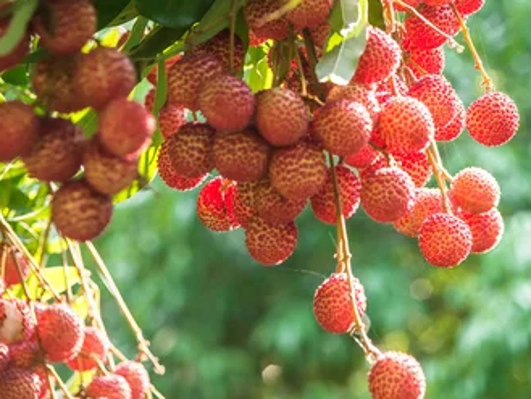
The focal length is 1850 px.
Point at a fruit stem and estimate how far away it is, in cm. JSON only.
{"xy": [347, 268], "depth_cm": 109.3}
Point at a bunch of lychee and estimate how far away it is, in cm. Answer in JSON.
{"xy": [57, 97], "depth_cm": 90.9}
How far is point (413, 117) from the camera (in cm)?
105.3
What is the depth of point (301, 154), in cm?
101.3
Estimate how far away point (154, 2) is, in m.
1.035
